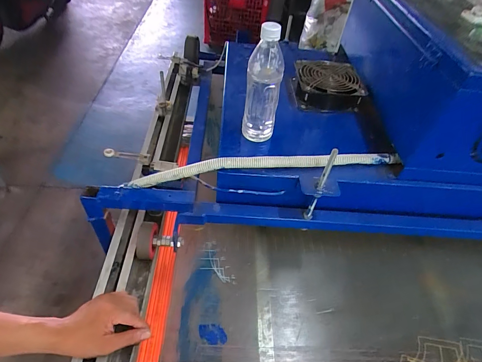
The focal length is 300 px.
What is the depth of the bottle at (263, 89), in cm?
54.3
